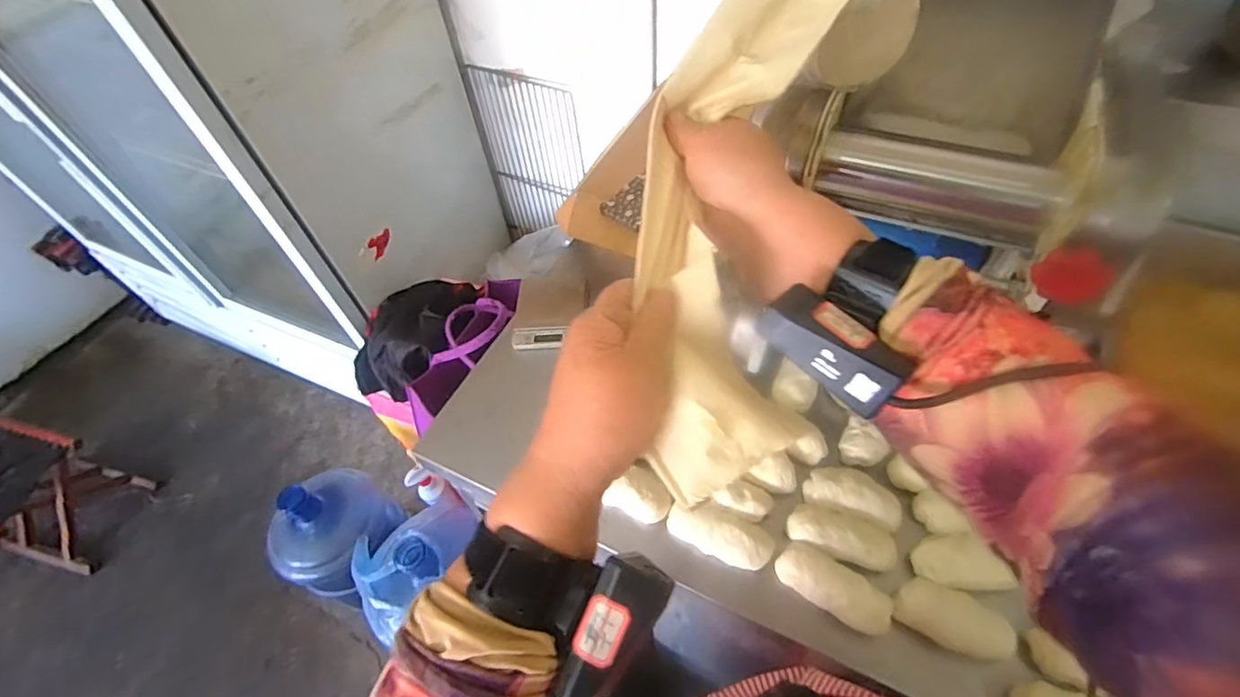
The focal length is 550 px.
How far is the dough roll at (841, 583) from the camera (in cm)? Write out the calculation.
Endpoints: (780, 554), (891, 625)
Real span ≈ 13.1 cm
Span in pixels = √((891 − 780)² + (625 − 554)²) = 132 px
Depth = focal length × real span / span in pixels = 550 × 13.1 / 132 = 54.6 cm
